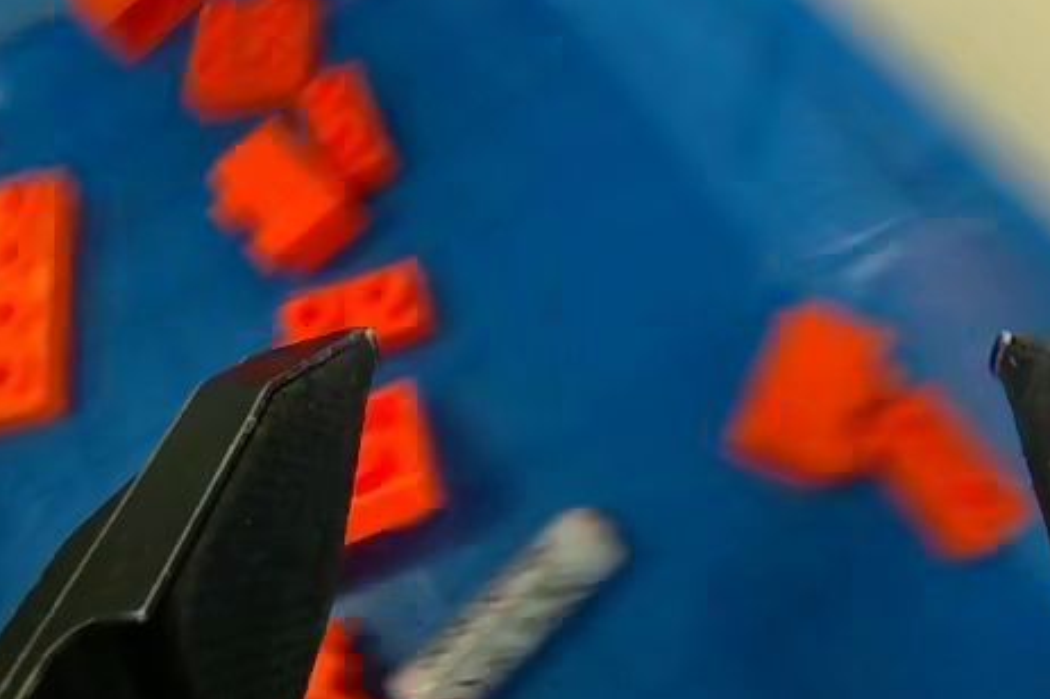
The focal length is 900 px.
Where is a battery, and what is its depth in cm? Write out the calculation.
Location: (506, 613)
Edges: (482, 592), (537, 650)
Apparent size = √((537 - 482)² + (650 - 592)²) = 80 px
True size ≈ 1.4 cm
Distance = focal length × true size / apparent size = 900 × 1.4 / 80 = 15.8 cm
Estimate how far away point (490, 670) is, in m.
0.15
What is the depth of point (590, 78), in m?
0.21
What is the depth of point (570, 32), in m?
0.22
